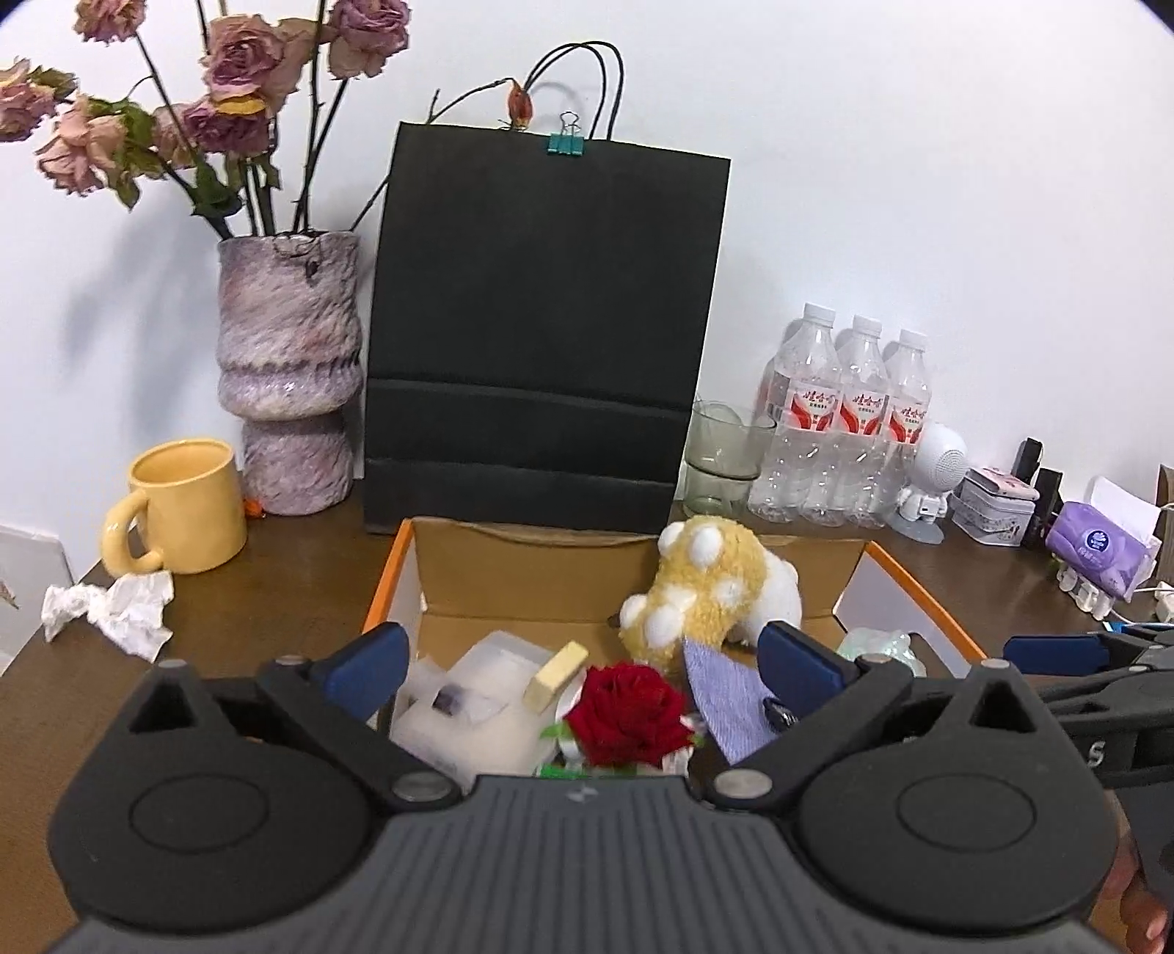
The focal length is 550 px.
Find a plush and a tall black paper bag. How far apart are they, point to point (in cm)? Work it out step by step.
Plush: at (719, 584), depth ≈ 29.6 cm
Tall black paper bag: at (540, 310), depth ≈ 39.0 cm
Gap in the image plane ≈ 21.5 cm
Depth gap = 39.0 − 29.6 = 9.4 cm
Total distance = √(gap in the image plane² + depth gap²) = √(21.5² + 9.4²) = 23.5 cm
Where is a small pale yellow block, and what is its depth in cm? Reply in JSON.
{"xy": [569, 660], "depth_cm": 23.8}
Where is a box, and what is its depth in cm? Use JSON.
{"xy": [454, 581], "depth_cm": 34.4}
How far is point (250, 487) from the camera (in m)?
0.432
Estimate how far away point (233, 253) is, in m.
0.331
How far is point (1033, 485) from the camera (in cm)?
60.6
